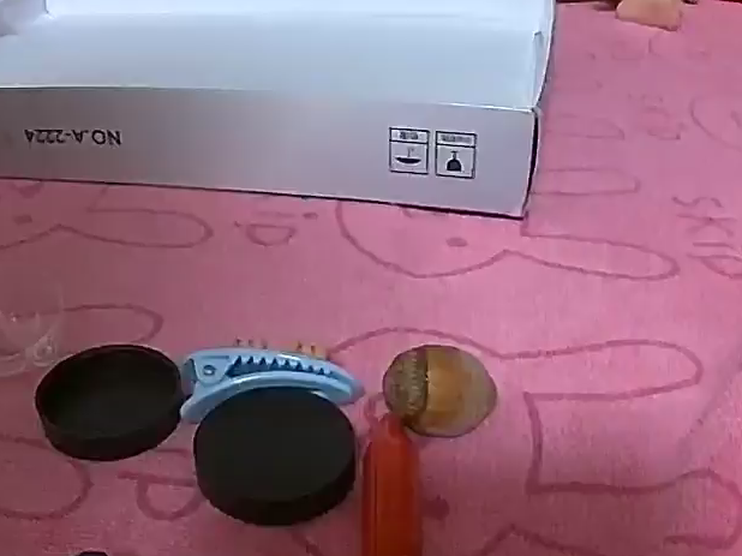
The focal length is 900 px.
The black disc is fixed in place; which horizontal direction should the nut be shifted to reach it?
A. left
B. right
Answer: A.
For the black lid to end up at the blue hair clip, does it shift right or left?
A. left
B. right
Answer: B.
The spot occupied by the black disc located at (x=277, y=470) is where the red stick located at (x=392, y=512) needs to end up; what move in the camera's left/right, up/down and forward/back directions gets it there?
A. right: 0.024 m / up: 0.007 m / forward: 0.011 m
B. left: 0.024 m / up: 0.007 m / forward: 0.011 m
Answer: B.
